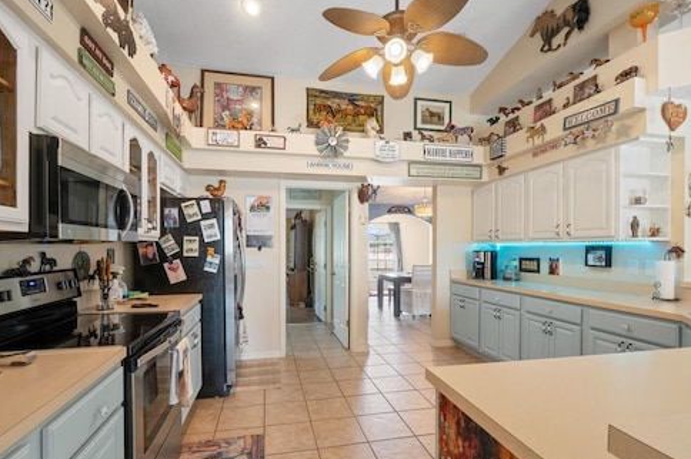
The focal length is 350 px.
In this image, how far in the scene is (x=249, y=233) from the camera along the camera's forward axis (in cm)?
396

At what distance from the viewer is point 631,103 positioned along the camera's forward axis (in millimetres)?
2563

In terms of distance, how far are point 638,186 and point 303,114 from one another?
129 inches

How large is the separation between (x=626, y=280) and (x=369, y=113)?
3130mm

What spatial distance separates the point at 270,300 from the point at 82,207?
9.05 ft

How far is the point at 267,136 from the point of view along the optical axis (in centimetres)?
355

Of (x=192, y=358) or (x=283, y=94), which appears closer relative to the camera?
(x=192, y=358)

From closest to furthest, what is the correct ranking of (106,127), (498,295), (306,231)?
(106,127), (498,295), (306,231)

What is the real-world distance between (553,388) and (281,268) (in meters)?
3.34

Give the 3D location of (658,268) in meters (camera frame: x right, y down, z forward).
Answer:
(2.37, 0.31, 2.65)

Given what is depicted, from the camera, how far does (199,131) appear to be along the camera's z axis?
3414 mm

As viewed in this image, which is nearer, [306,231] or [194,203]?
[194,203]

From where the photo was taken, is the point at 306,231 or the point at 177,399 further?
the point at 306,231

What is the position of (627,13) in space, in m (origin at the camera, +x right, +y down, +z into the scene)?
(2.17, -1.66, 2.81)

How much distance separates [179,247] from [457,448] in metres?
2.61

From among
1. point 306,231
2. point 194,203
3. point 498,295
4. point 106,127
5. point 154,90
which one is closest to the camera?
point 106,127

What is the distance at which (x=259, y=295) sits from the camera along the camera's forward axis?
3.98m

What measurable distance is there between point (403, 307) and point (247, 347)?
3420 mm

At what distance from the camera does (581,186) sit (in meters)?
3.11

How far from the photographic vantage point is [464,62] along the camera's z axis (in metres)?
2.17

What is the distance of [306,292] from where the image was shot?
744 cm

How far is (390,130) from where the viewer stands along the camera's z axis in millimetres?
4396

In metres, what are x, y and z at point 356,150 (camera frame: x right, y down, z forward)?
(0.11, -0.84, 3.78)
